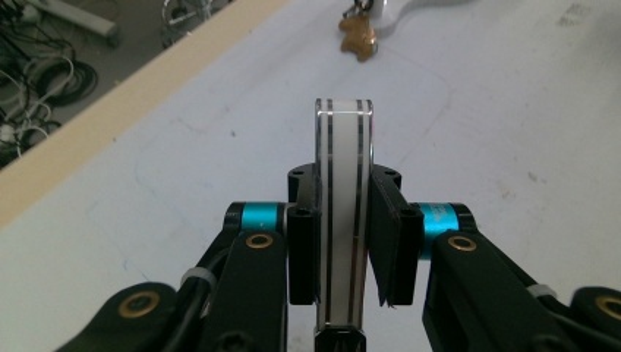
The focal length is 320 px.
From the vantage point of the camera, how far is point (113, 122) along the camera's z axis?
345 millimetres

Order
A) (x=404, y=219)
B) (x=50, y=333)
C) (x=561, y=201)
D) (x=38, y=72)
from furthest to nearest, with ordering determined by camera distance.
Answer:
1. (x=38, y=72)
2. (x=561, y=201)
3. (x=50, y=333)
4. (x=404, y=219)

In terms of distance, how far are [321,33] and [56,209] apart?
332mm

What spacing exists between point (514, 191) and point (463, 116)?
87 millimetres

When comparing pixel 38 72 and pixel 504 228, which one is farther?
pixel 38 72

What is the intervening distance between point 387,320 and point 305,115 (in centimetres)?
20.3

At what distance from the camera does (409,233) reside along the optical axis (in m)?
0.073

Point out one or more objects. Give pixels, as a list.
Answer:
- flat clear-and-white tag (341, 169)

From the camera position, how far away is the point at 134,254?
269 millimetres

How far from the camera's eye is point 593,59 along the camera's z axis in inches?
13.65

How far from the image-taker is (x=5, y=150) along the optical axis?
1043 mm

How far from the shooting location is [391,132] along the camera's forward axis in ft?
1.028

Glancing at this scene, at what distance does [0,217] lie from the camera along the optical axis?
29.1cm

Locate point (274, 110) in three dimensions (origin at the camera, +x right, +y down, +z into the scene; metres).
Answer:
(-0.038, -0.068, 0.331)

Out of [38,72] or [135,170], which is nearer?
[135,170]

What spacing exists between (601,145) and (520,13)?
190 millimetres

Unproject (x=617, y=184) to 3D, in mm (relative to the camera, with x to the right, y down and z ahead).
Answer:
(272, 7, 280)

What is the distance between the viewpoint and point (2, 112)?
1109 millimetres
